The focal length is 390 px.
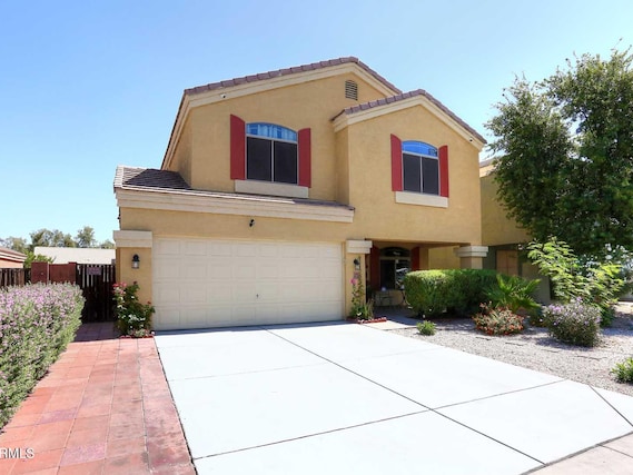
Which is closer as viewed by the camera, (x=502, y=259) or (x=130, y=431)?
(x=130, y=431)

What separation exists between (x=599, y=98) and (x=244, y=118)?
514 inches

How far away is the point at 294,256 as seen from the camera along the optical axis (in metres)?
12.1

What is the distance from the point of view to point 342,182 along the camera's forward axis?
13378 mm

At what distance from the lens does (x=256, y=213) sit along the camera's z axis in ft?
37.1

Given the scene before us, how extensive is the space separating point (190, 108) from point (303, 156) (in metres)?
3.81

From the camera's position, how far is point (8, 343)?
4.15 meters

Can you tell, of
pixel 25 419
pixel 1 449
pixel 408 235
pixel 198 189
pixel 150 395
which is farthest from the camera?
pixel 408 235

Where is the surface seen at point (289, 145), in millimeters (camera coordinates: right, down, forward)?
(-900, -3081, 13094)

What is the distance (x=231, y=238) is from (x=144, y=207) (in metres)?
2.44

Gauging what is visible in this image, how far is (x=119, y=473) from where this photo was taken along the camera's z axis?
11.2 feet

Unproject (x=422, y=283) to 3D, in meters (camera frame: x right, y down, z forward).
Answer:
(3.39, 1.46, 12.72)

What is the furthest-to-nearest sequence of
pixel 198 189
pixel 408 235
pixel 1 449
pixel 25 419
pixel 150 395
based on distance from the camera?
1. pixel 408 235
2. pixel 198 189
3. pixel 150 395
4. pixel 25 419
5. pixel 1 449

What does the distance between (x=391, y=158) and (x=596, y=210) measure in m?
7.80

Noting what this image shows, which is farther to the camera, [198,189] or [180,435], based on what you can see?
[198,189]

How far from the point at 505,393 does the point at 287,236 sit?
294 inches

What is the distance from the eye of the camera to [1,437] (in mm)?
4017

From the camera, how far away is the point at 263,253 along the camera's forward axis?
38.1 ft

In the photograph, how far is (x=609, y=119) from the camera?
14.5m

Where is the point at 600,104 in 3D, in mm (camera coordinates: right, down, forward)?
(10502, -4951, 14781)

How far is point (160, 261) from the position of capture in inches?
405

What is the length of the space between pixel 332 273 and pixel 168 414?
8337 mm

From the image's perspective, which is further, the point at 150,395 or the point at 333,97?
the point at 333,97
